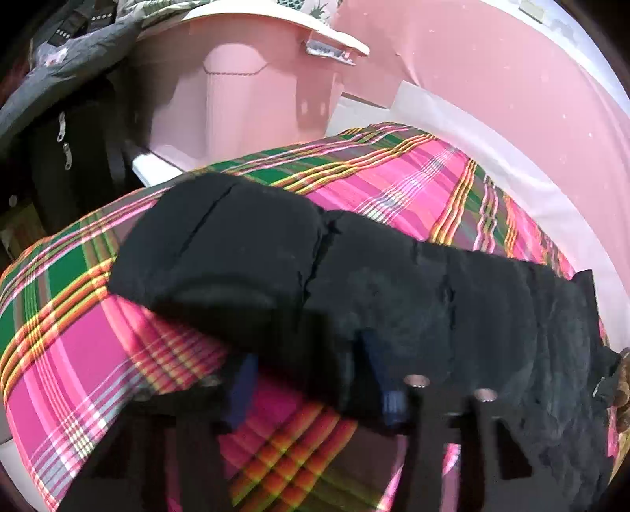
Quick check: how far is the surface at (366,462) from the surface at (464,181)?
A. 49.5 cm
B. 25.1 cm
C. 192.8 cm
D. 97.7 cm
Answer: A. 49.5 cm
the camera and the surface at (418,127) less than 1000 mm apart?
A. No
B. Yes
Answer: B. Yes
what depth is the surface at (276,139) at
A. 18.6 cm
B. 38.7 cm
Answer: B. 38.7 cm
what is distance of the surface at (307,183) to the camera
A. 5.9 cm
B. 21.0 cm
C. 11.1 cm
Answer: B. 21.0 cm
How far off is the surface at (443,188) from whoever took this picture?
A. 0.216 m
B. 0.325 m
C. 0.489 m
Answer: B. 0.325 m
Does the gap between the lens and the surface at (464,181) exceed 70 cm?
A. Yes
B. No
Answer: B. No
